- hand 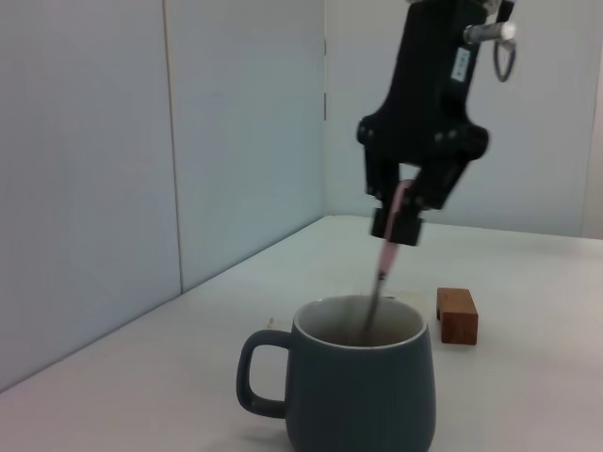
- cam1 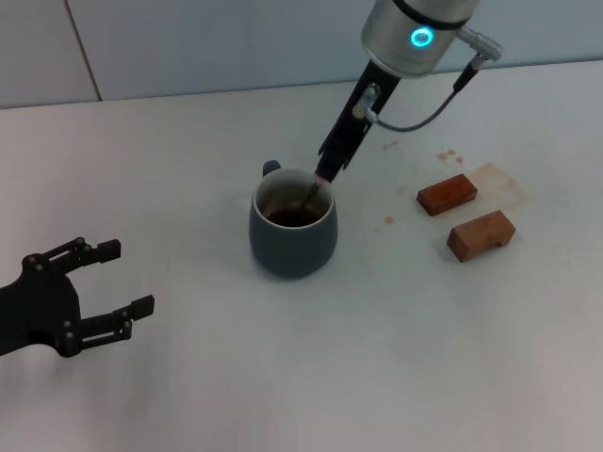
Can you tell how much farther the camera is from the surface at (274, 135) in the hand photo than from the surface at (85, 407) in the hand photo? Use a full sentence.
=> The camera's distance to the surface at (274, 135) in the hand photo is greater than its distance to the surface at (85, 407) in the hand photo by 38.2 cm.
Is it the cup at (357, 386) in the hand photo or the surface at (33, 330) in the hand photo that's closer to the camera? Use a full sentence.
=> Comparing the cup at (357, 386) in the hand photo and the surface at (33, 330) in the hand photo, the smaller distance from the camera belongs to the cup at (357, 386) in the hand photo.
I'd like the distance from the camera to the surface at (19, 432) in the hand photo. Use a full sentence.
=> The distance from the camera to the surface at (19, 432) in the hand photo comes out to 39.4 cm.
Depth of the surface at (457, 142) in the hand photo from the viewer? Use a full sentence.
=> The surface at (457, 142) in the hand photo has a depth from the camera of 34.8 cm.
